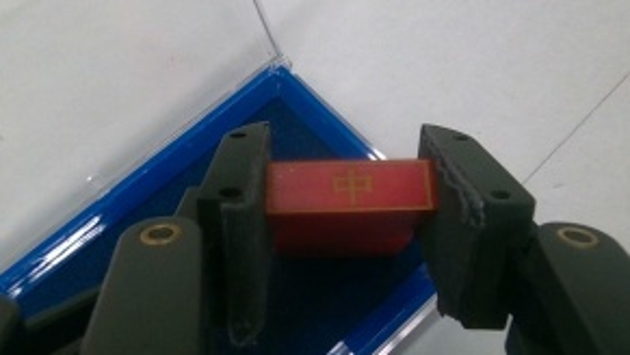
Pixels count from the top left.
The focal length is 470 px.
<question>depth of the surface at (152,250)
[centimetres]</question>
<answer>Roughly 7.2 centimetres.</answer>
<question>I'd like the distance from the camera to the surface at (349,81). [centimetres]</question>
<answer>Roughly 16.5 centimetres.</answer>
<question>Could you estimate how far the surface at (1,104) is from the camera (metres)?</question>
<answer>Roughly 0.167 metres.</answer>
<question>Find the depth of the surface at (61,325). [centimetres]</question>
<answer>Roughly 7.1 centimetres.</answer>
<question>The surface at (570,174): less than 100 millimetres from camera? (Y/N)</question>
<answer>N.</answer>
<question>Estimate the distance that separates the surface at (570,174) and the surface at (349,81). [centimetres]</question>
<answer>Roughly 7.7 centimetres.</answer>
